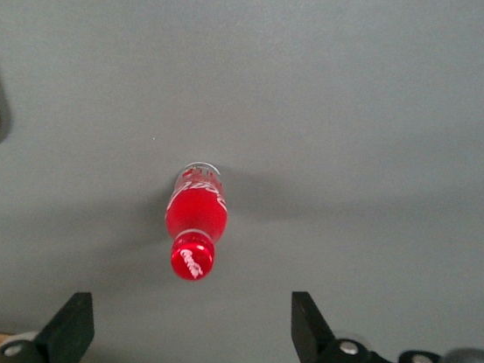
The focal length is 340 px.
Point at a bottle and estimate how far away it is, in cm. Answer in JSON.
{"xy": [197, 208], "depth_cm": 25.1}
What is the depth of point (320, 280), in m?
0.425
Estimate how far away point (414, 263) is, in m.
0.423
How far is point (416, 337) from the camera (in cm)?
45.3
